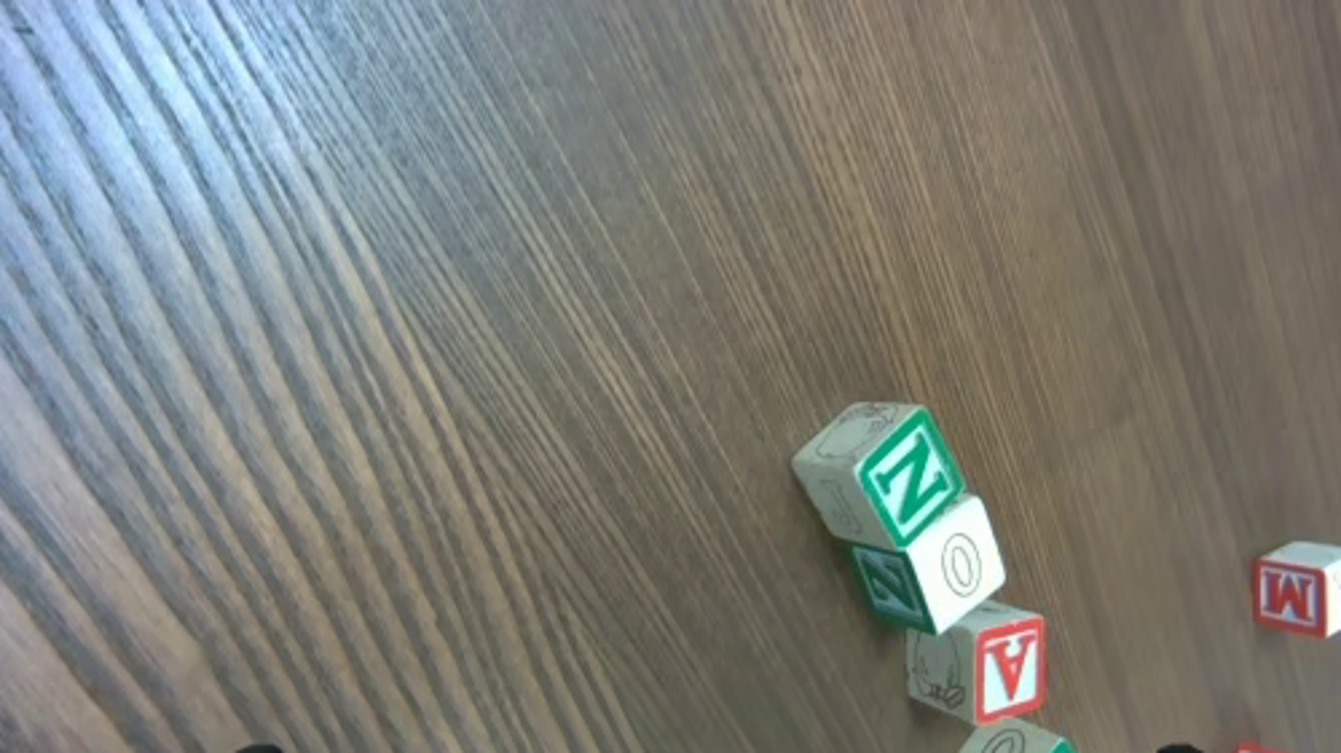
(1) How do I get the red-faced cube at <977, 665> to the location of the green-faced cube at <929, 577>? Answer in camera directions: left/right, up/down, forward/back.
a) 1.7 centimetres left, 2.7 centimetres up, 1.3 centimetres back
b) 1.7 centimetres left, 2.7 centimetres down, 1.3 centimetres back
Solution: a) 1.7 centimetres left, 2.7 centimetres up, 1.3 centimetres back
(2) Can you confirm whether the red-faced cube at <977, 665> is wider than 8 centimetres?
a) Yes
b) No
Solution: b) No
